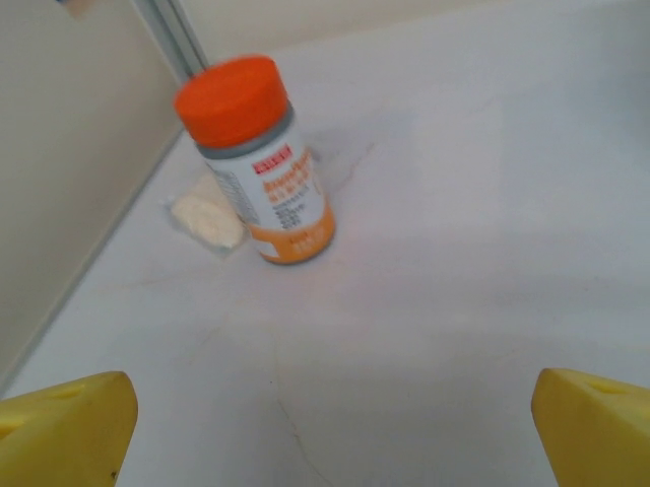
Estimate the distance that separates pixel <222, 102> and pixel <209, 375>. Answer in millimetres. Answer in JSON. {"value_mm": 136}
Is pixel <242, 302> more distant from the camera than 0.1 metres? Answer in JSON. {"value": true}
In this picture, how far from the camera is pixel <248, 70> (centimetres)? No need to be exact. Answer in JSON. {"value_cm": 18}
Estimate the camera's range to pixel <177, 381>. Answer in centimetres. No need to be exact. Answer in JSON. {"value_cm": 21}
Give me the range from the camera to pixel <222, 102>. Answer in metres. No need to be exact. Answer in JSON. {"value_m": 0.17}
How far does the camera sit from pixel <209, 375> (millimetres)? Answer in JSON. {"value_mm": 208}
